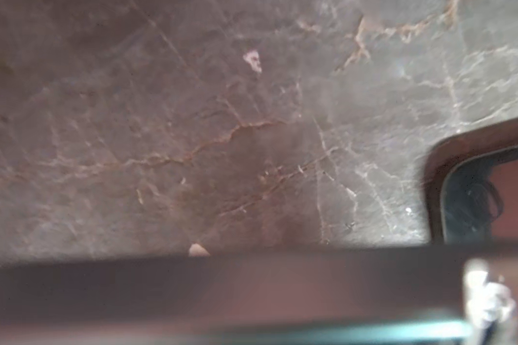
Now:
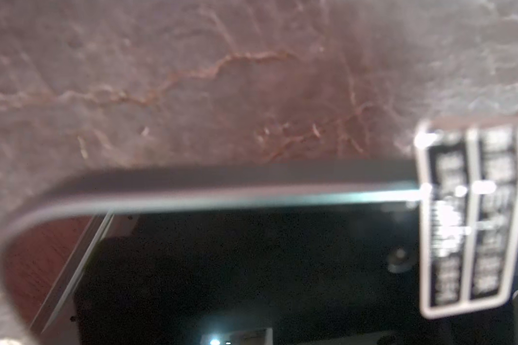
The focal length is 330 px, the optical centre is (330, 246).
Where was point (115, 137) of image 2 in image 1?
[162, 187]
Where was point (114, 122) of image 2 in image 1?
[161, 177]
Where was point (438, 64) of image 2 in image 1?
[379, 117]
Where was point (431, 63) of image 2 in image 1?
[374, 117]
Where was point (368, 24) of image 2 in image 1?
[329, 97]
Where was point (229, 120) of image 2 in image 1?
[240, 168]
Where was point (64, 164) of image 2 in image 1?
[126, 209]
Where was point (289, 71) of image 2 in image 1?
[279, 132]
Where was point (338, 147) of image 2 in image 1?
[316, 178]
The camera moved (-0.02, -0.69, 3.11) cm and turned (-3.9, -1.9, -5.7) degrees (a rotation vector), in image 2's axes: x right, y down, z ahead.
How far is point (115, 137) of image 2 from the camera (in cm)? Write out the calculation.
Same point in image 1: (162, 187)
Lens distortion: small, but non-square pixels can throw off triangulation
Estimated depth ≈ 7.0 cm
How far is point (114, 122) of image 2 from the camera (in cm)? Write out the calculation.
Same point in image 1: (161, 177)
Lens distortion: small, but non-square pixels can throw off triangulation
Estimated depth ≈ 6.9 cm
